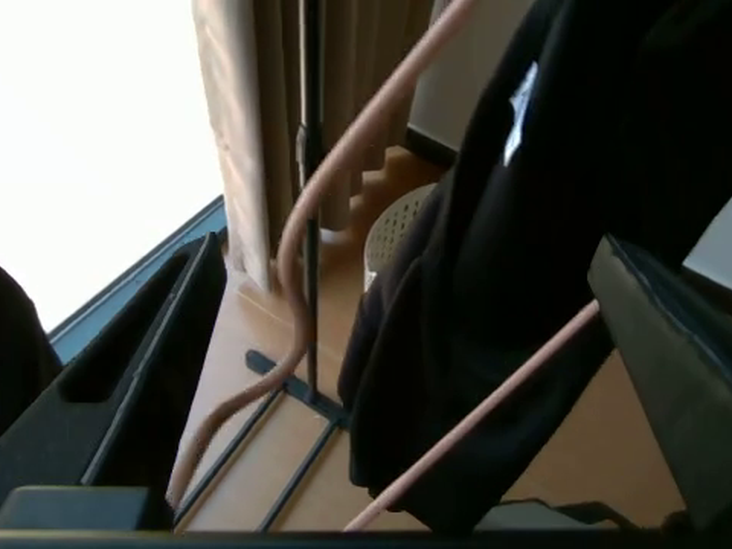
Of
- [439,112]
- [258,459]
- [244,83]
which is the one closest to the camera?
[244,83]

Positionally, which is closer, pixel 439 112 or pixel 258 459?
pixel 258 459

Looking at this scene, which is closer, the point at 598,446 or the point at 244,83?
the point at 244,83

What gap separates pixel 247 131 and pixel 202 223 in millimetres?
611

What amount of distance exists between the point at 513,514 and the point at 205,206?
113.3 centimetres

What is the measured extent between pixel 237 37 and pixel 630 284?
74.8 cm

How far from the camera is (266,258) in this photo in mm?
1257

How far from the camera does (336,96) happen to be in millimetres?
1045

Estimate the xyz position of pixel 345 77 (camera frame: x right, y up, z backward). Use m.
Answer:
(-0.043, 0.407, -1.017)

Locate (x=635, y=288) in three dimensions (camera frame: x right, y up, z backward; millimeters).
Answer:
(71, -4, -129)

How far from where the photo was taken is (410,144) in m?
1.732

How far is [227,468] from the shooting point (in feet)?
3.645

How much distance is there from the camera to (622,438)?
1206 millimetres

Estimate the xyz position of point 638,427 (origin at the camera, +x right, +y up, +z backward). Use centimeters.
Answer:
(68.7, -38.7, -122.7)

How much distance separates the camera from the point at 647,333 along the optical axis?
12.7 centimetres

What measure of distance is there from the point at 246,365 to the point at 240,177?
48.3cm

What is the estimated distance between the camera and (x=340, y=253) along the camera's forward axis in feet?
4.914

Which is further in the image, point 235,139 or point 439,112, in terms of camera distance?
point 439,112

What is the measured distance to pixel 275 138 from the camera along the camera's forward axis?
0.962 metres

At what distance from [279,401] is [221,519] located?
0.281m

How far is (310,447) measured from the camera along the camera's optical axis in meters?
1.153

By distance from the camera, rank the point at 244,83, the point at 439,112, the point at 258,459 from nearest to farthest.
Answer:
the point at 244,83 < the point at 258,459 < the point at 439,112

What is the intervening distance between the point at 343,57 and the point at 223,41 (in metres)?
0.290
